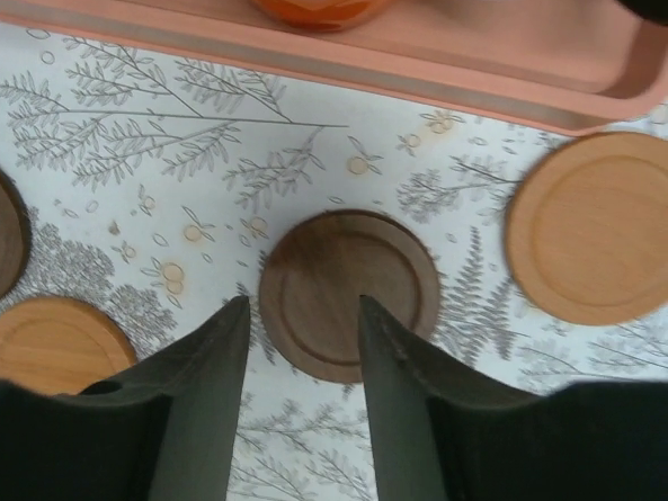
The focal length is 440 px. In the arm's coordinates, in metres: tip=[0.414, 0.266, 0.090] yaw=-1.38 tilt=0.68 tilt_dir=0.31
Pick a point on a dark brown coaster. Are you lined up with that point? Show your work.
Dark brown coaster: at (341, 256)
Spot straight below the gripper: (318, 261)
Error right in the picture ≈ 0.011 m
Error up in the picture ≈ 0.003 m
Picture right, in the arm's axes = (cos(yaw), sin(yaw)) = (cos(-1.38), sin(-1.38)) = (0.190, -0.982)
Picture up, in the arm's axes = (-sin(yaw), cos(yaw)) = (0.982, 0.190)
Move = error right * picture right + error up * picture up = 0.011 * (0.190, -0.982) + 0.003 * (0.982, 0.190) = (0.005, -0.010) m
New position = tip + move = (0.414, 0.266) + (0.005, -0.010) = (0.419, 0.256) m
Distance to move = sqrt(0.005^2 + (-0.010)^2) = 0.011 m
Lined up (within 0.02 m)? 0.011 < 0.02, so yes
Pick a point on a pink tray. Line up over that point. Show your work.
Pink tray: at (559, 59)
Spot straight below the gripper: (318, 261)
Error right in the picture ≈ 0.098 m
Error up in the picture ≈ 0.089 m
Picture right, in the arm's axes = (cos(yaw), sin(yaw)) = (cos(-1.38), sin(-1.38)) = (0.190, -0.982)
Picture up, in the arm's axes = (-sin(yaw), cos(yaw)) = (0.982, 0.190)
Move = error right * picture right + error up * picture up = 0.098 * (0.190, -0.982) + 0.089 * (0.982, 0.190) = (0.106, -0.079) m
New position = tip + move = (0.414, 0.266) + (0.106, -0.079) = (0.520, 0.187) m
Distance to move = sqrt(0.106^2 + (-0.079)^2) = 0.132 m
Lined up before the move (within 0.02 m)? 0.132 >= 0.02, so no
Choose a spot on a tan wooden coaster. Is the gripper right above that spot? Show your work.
Tan wooden coaster: at (586, 233)
Spot straight below the gripper: (318, 261)
Error right in the picture ≈ 0.122 m
Error up in the picture ≈ 0.016 m
Picture right, in the arm's axes = (cos(yaw), sin(yaw)) = (cos(-1.38), sin(-1.38)) = (0.190, -0.982)
Picture up, in the arm's axes = (-sin(yaw), cos(yaw)) = (0.982, 0.190)
Move = error right * picture right + error up * picture up = 0.122 * (0.190, -0.982) + 0.016 * (0.982, 0.190) = (0.039, -0.117) m
New position = tip + move = (0.414, 0.266) + (0.039, -0.117) = (0.453, 0.149) m
Distance to move = sqrt(0.039^2 + (-0.117)^2) = 0.123 m
Lined up (within 0.02 m)? 0.123 >= 0.02, so no
